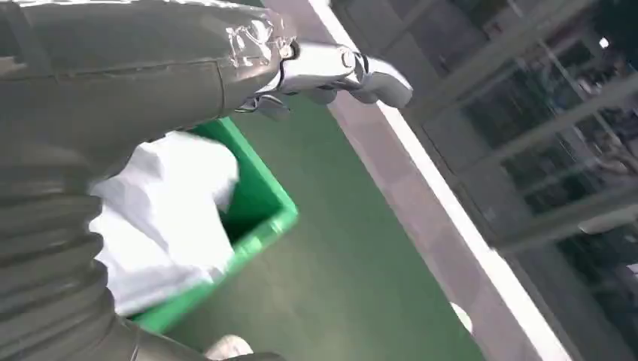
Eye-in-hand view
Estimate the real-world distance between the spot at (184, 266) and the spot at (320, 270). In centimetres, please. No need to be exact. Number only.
27
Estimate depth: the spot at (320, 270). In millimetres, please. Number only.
473
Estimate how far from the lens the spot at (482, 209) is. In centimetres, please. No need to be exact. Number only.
228
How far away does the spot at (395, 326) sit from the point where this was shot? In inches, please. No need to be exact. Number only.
20
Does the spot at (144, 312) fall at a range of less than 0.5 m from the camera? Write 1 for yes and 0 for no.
1
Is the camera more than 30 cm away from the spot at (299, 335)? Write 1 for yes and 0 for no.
1
